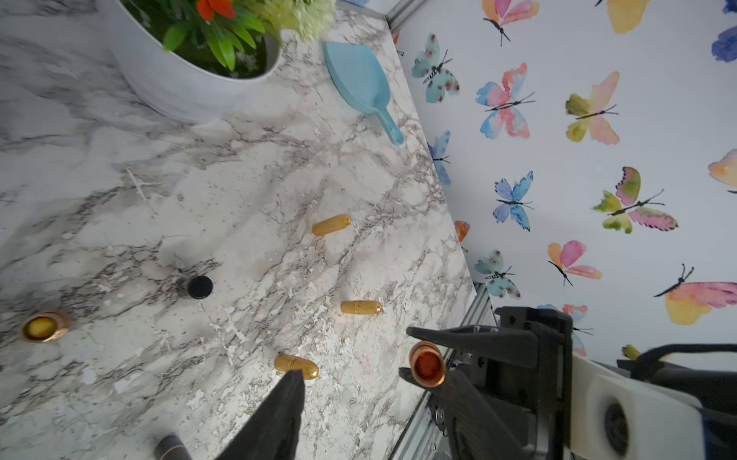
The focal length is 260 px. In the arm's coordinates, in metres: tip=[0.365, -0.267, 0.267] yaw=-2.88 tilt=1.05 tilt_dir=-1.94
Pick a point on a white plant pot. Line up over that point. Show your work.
White plant pot: at (193, 94)
Spot straight below the gripper: (197, 345)
Offset right in the picture ≈ -0.057 m
Offset up in the picture ≈ 0.191 m
Picture right, in the arm's axes = (cos(yaw), sin(yaw)) = (cos(-2.88), sin(-2.88)) = (-0.966, -0.259)
Picture up, in the arm's axes = (-sin(yaw), cos(yaw)) = (0.259, -0.966)
Move = offset right · picture right + offset up · picture up = -0.057 · (-0.966, -0.259) + 0.191 · (0.259, -0.966) = (0.105, -0.170) m
Target = tip + move = (0.365, -0.267) + (0.105, -0.170) = (0.470, -0.437) m
Length of the move = √(0.105² + (-0.170)²) = 0.200 m
Lined up before moving (within 0.02 m)? 0.200 ≥ 0.02, so no
